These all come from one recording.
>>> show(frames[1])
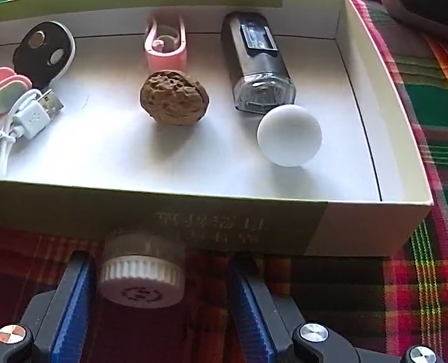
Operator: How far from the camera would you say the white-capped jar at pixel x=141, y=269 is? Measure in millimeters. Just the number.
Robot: 103
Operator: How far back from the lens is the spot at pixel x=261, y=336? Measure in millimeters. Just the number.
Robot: 83
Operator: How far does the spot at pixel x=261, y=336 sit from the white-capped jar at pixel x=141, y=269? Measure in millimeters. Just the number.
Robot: 40
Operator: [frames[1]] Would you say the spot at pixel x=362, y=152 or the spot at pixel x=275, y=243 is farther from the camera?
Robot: spot at pixel x=362, y=152
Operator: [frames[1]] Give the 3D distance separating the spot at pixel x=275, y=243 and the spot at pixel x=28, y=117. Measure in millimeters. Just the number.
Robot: 125
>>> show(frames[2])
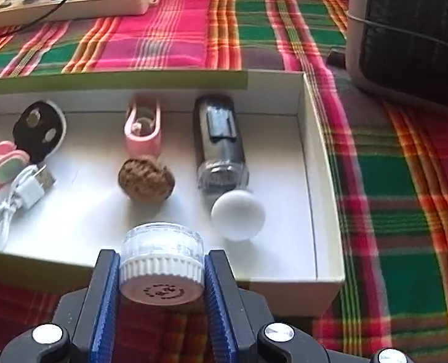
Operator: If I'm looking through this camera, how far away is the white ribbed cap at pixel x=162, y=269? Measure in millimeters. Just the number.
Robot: 105
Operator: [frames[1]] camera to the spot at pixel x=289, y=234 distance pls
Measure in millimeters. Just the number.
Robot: 120
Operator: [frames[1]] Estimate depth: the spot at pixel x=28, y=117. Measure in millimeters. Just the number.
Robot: 159
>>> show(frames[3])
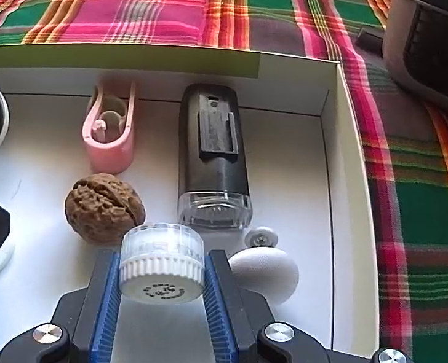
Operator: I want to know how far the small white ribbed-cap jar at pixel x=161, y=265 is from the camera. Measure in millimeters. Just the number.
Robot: 106
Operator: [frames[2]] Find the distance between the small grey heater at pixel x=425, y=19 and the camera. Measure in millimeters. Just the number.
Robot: 216
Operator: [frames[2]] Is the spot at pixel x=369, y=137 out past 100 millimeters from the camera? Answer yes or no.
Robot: yes
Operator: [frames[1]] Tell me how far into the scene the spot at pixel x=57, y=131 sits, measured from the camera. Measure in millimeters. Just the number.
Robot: 170
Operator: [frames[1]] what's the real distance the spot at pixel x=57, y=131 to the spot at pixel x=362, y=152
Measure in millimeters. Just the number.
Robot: 144
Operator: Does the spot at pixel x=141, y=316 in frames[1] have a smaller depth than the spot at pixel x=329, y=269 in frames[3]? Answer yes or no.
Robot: yes
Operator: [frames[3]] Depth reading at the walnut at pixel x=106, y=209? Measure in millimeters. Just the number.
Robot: 126
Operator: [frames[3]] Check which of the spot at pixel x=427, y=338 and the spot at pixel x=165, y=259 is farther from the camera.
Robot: spot at pixel x=427, y=338
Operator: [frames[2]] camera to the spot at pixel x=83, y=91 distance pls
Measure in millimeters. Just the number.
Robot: 247
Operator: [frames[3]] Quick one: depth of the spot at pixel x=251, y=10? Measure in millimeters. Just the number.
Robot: 262
